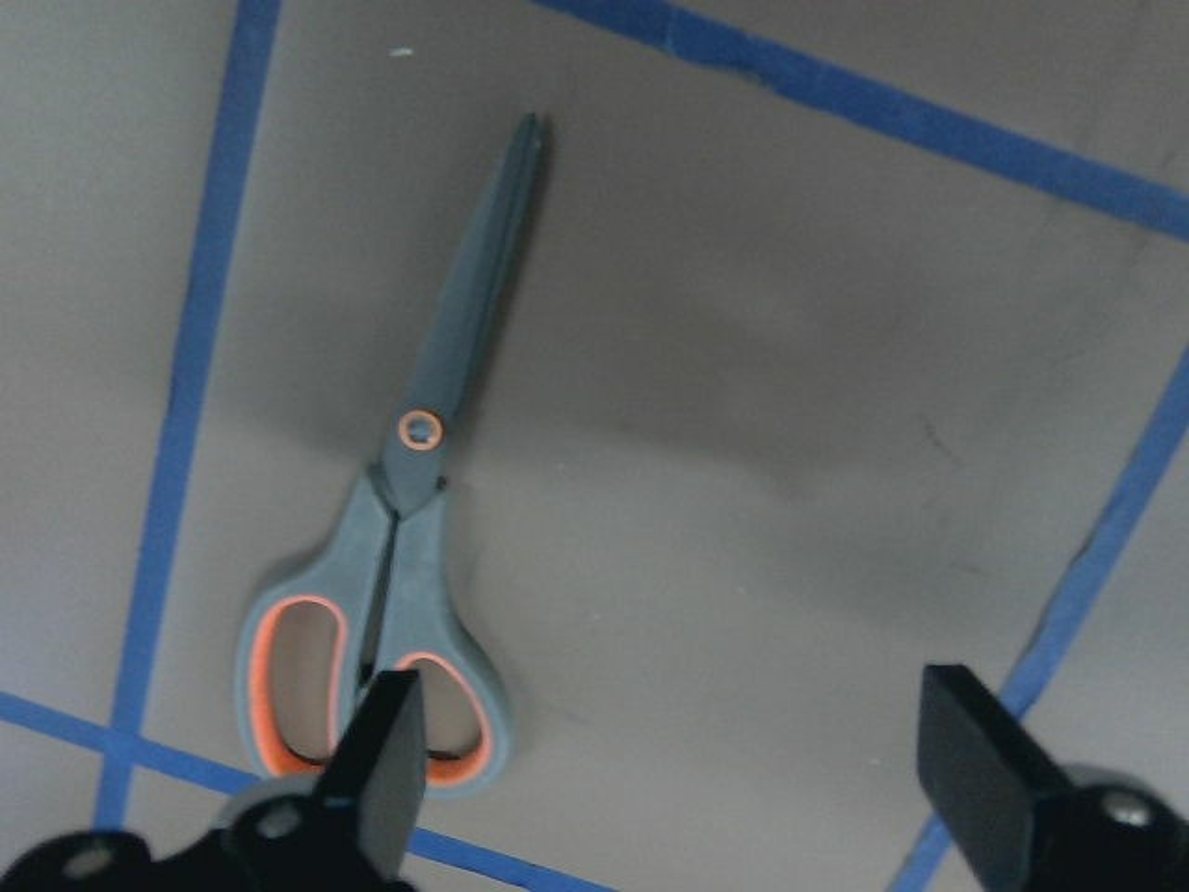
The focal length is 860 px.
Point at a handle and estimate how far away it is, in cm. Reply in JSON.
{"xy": [422, 630], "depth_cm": 22.5}
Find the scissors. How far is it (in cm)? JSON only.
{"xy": [378, 577], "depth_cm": 22.2}
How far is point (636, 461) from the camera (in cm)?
22.4
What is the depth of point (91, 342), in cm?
22.0
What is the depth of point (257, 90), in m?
0.203
